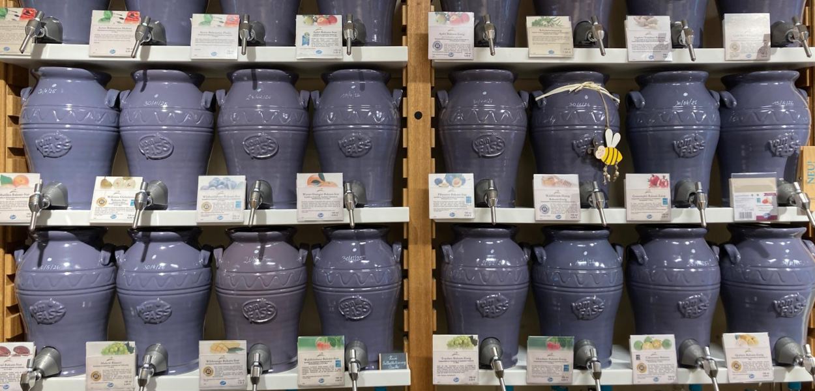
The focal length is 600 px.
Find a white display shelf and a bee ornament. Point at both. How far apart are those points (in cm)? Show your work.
White display shelf: pixel (621, 217), depth ≈ 142.5 cm
Bee ornament: pixel (609, 156), depth ≈ 141.3 cm
Offset in the image plane ≈ 14.8 cm
Depth offset = 142.5 − 141.3 = 1.2 cm
Distance = √(offset in the image plane² + depth offset²) = √(14.8² + 1.2²) = 14.8 cm
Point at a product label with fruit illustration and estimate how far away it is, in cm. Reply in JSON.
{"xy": [654, 358], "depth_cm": 140.3}
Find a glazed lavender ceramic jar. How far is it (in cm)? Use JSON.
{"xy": [66, 290], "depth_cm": 136.8}
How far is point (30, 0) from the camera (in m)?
1.401
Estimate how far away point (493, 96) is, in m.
1.425
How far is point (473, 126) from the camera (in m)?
1.412
